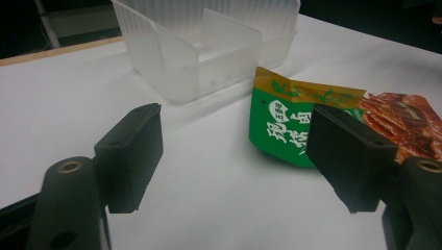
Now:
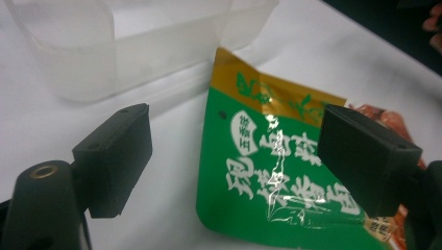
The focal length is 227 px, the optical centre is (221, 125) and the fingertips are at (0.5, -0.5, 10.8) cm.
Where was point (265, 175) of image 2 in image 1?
[295, 133]
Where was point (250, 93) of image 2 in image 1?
[283, 91]
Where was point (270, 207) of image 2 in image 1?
[299, 149]
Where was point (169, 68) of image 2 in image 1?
[227, 82]
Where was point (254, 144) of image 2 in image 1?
[286, 117]
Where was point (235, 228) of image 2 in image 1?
[275, 151]
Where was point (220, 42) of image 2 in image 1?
[258, 63]
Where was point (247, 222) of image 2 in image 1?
[283, 152]
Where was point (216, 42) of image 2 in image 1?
[255, 64]
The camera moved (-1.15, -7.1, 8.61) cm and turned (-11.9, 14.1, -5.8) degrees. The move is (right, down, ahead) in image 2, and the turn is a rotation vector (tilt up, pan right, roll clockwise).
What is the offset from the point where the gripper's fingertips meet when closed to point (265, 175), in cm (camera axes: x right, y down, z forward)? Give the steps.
In image 1: (295, 133)
Lens distortion: small
With the camera's turn undone = (295, 133) rotated by (11.9, -14.1, 5.8) degrees = (238, 91)
Parallax in y = 91 - 175 = -84 px
Pixels from centre = 91 - 125 = -34 px
Depth = (focal length · move down - pixels from centre · move ahead) / parallax = (227 · (-7.1) - (-34) · 8.61) / (-84) = (-1611.7 - (-292.74)) / (-84) = -1318.96 / (-84) = 15.7 cm
Right of the camera = (x - centre x) · depth / focal length = (265 - 221) · 15.7 / 227 = 3.0 cm
Down from the camera = (y - centre y) · depth / focal length = (175 - 125) · 15.7 / 227 = 3.5 cm
Offset = (right, down, depth) - fingertips = (3.0, 3.5, 15.7) - (0.5, -0.5, 10.8) = (2.5, 4.0, 4.9) cm
Would closing now pinch that exact spot? no
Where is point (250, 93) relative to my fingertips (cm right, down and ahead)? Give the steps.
In image 1: (283, 91)
Lens distortion: small
With the camera's turn undone = (283, 91) rotated by (11.9, -14.1, 5.8) degrees = (233, 47)
Parallax in y = 47 - 93 = -46 px
Pixels from centre = 47 - 125 = -78 px
Depth = (focal length · move down - pixels from centre · move ahead) / parallax = (227 · (-7.1) - (-78) · 8.61) / (-46) = (-1611.7 - (-671.58)) / (-46) = -940.12 / (-46) = 20.4 cm
Right of the camera = (x - centre x) · depth / focal length = (250 - 221) · 20.4 / 227 = 2.6 cm
Down from the camera = (y - centre y) · depth / focal length = (93 - 125) · 20.4 / 227 = -2.9 cm
Offset = (right, down, depth) - fingertips = (2.6, -2.9, 20.4) - (0.5, -0.5, 10.8) = (2.1, -2.4, 9.6) cm
Would closing now pinch that exact spot? no
